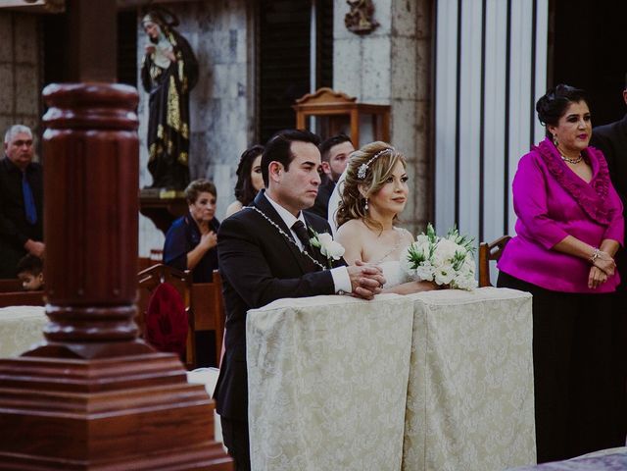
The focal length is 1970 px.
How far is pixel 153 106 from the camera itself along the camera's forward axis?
59.9ft

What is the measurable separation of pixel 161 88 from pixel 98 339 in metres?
14.4

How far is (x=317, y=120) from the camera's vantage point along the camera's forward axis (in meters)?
16.4

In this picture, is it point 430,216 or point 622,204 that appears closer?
point 622,204

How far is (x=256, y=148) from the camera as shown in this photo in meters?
10.9

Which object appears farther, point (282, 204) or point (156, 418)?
point (282, 204)

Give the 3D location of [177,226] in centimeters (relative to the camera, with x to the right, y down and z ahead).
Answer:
(-91, -6, 1316)

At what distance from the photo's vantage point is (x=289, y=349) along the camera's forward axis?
586cm

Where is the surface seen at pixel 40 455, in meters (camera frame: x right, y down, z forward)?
(-0.51, 0.41, 3.69)

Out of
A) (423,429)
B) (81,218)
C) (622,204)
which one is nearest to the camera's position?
(81,218)

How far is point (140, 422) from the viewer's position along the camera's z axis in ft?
12.2

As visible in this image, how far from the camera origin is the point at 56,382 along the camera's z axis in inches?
148

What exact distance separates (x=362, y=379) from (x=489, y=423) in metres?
0.88

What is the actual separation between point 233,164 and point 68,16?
14.7m

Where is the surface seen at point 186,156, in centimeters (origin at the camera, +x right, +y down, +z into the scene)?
(-118, -74, 1835)

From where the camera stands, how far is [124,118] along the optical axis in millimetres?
3846

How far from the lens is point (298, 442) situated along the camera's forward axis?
231 inches

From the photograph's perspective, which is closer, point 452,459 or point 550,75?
point 452,459

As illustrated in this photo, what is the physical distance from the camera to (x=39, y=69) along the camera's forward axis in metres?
20.7

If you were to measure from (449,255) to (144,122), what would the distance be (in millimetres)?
12184

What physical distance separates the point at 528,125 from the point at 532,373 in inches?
316

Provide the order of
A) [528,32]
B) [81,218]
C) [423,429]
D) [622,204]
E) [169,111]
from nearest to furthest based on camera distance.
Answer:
[81,218], [423,429], [622,204], [528,32], [169,111]

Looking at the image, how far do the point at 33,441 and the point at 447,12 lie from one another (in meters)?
12.2
